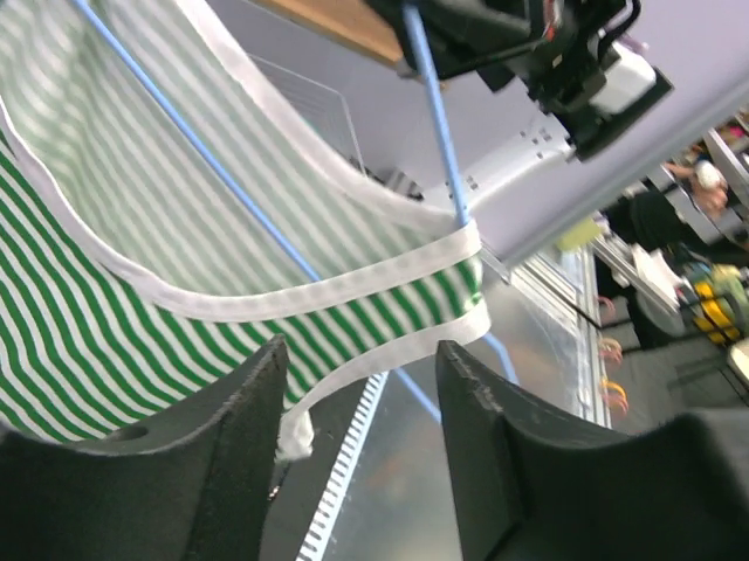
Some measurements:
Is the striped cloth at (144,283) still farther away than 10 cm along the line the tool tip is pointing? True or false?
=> false
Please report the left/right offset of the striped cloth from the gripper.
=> left: 11.2 cm
